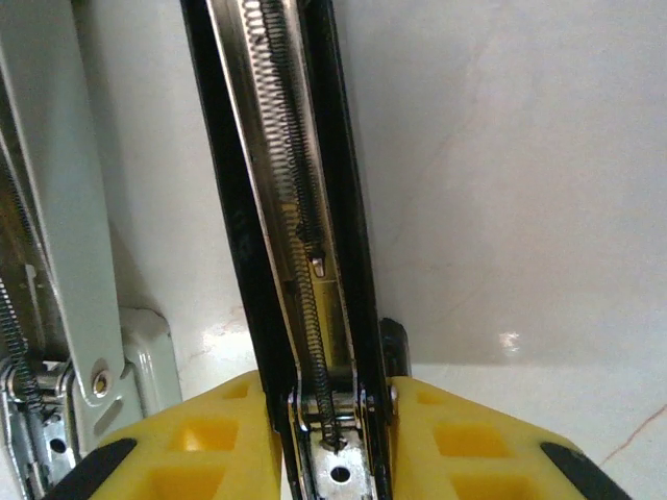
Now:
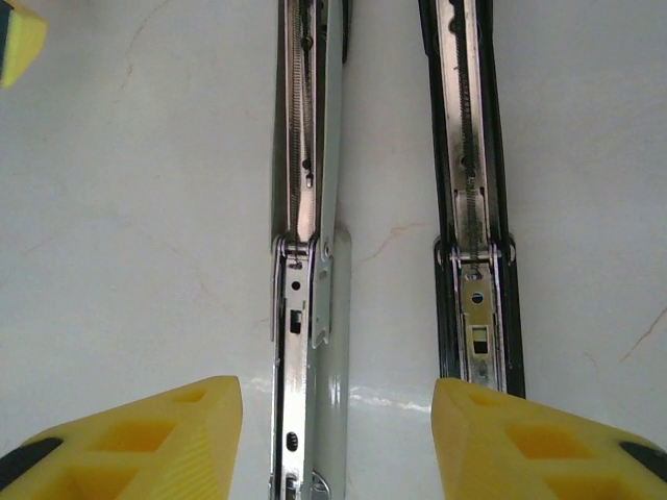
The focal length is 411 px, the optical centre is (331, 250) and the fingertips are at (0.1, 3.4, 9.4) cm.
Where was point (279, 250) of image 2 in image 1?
[6, 394]
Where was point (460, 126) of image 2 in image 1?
[286, 171]
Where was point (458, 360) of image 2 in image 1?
out of view
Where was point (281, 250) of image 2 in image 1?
[9, 392]
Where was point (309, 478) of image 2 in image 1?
out of view
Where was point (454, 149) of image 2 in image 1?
[278, 209]
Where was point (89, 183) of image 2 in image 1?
out of view
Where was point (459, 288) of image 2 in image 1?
[307, 457]
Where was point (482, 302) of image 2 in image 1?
[348, 481]
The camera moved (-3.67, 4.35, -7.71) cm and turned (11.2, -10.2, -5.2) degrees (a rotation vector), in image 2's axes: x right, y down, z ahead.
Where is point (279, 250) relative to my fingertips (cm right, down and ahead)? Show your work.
Match in image 1: (6, 394)
Lens distortion: small
Without the rotation = (6, 394) rotated by (-11.2, 10.2, 5.2) degrees = (77, 441)
Shift in x = 77 - 279 = -202 px
Pixels from centre = 77 - 331 = -254 px
Depth = (focal length * move right - pixels from centre * move ahead) / shift = (411 * (-3.67) - (-254) * (-7.71)) / (-202) = (-1508.37 - 1958.34) / (-202) = -3466.71 / (-202) = 17.2 cm
Right of the camera = (x - centre x) * depth / focal length = (279 - 331) * 17.2 / 411 = -2.2 cm
Down from the camera = (y - centre y) * depth / focal length = (250 - 250) * 17.2 / 411 = 0.0 cm
From the fingertips = (right, down, depth) - fingertips = (-2.2, 0.0, 17.2) - (0.1, 3.4, 9.4) = (-2.3, -3.4, 7.8) cm
Would closing now pinch that exact spot? no
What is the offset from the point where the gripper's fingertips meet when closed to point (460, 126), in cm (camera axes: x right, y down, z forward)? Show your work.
Match in image 1: (286, 171)
Lens distortion: small
Without the rotation = (286, 171) rotated by (-11.2, 10.2, 5.2) degrees = (363, 252)
Shift in y = 252 - 126 = 126 px
Pixels from centre = 252 - 250 = 2 px
Depth = (focal length * move down - pixels from centre * move ahead) / shift = (411 * 4.35 - 2 * (-7.71)) / 126 = (1787.85 - (-15.42)) / 126 = 1803.27 / 126 = 14.3 cm
Right of the camera = (x - centre x) * depth / focal length = (460 - 331) * 14.3 / 411 = 4.5 cm
Down from the camera = (y - centre y) * depth / focal length = (126 - 250) * 14.3 / 411 = -4.3 cm
From the fingertips = (right, down, depth) - fingertips = (4.5, -4.3, 14.3) - (0.1, 3.4, 9.4) = (4.4, -7.7, 4.9) cm
Would closing now pinch that exact spot? no
